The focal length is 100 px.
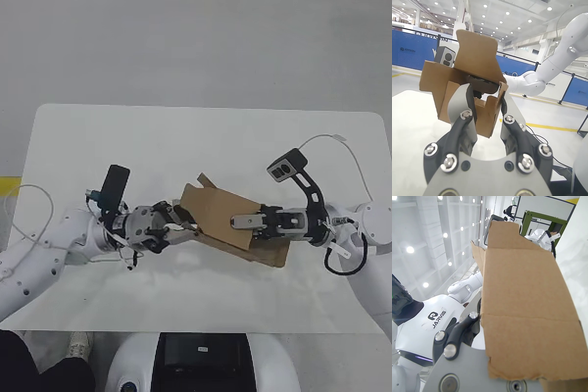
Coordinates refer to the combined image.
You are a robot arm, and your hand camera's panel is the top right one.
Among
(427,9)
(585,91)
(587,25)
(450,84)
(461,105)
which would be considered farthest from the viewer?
(427,9)

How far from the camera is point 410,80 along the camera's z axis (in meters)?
2.31

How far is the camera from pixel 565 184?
587 mm

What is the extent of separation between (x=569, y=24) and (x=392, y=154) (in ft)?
2.39

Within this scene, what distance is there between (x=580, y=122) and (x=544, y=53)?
3.84 m

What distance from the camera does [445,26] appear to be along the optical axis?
5.20m

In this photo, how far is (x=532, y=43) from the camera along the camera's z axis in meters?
5.84

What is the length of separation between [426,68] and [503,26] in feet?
23.76

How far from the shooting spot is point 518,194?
48 millimetres

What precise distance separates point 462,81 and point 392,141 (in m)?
0.34

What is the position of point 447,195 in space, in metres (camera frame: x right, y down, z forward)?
(-0.020, 0.047, 0.047)

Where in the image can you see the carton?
[473,52]

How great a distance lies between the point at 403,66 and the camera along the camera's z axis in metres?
2.74

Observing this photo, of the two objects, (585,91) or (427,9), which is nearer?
(585,91)

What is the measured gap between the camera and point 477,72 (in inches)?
4.93

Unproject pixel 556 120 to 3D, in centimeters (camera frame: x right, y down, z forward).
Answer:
(155.1, 51.6, 238.0)

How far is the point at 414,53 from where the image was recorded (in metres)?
2.60

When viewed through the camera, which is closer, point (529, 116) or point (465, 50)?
point (465, 50)
